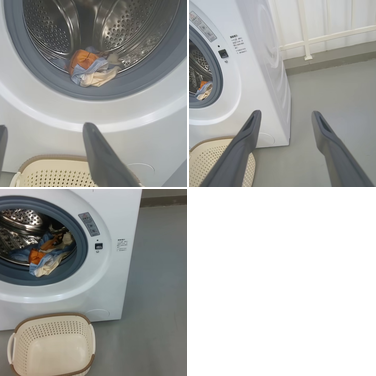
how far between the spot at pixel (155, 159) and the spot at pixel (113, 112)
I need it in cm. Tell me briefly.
Roughly 18.2 cm in a straight line.
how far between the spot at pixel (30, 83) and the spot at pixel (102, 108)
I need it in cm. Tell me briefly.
Roughly 15.9 cm in a straight line.
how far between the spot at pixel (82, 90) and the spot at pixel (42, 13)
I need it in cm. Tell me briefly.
Roughly 32.7 cm in a straight line.
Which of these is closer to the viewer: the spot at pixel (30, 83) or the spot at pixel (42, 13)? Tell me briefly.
The spot at pixel (30, 83), I think.
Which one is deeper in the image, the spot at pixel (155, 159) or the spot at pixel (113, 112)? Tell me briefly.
the spot at pixel (155, 159)
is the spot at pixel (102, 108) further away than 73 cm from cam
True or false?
False.
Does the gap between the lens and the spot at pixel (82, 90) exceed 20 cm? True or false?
True.
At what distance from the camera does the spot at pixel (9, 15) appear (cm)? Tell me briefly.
28.3 cm from the camera.
